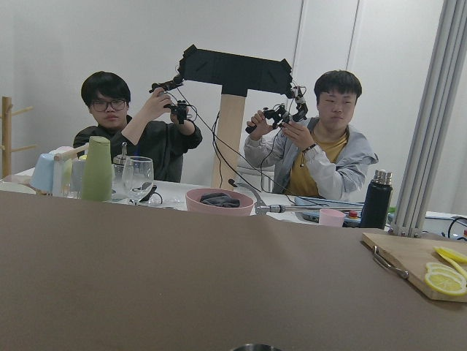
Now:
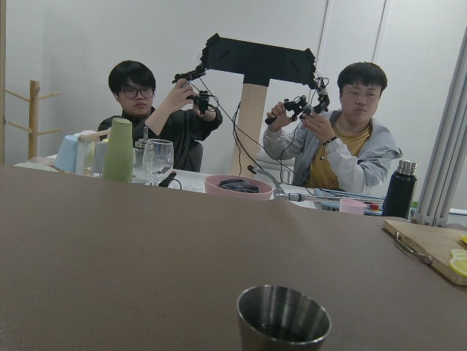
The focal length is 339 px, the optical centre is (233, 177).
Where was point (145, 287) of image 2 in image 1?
[128, 324]
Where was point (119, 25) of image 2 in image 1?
[94, 33]
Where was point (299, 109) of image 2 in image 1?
[278, 117]
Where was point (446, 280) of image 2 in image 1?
[422, 295]
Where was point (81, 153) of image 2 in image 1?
[58, 171]
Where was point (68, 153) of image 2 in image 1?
[45, 172]
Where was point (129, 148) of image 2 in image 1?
[107, 167]
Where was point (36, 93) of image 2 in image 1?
[9, 109]
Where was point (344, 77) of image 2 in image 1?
[320, 85]
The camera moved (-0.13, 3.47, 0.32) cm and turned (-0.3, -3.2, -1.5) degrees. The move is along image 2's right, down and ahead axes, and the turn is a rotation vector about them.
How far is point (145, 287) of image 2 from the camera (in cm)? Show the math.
Same point in image 1: (128, 324)
Lens distortion: small
With the camera's turn undone = (128, 324) rotated by (0.3, 3.2, 1.5) degrees = (145, 317)
Parallax in y = 317 - 287 = 30 px
Pixels from centre = 317 - 177 = 140 px
Depth = (focal length * move down - pixels from centre * move ahead) / parallax = (339 * 3.47 - 140 * 0.32) / 30 = (1176.33 - 44.8) / 30 = 1131.53 / 30 = 37.7 cm
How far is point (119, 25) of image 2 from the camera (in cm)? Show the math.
Same point in image 1: (94, 33)
Lens distortion: small
With the camera's turn undone = (94, 33) rotated by (0.3, 3.2, 1.5) degrees = (119, 31)
Parallax in y = 31 - 25 = 6 px, too small to triangulate
Estimated depth ≈ 242.4 cm
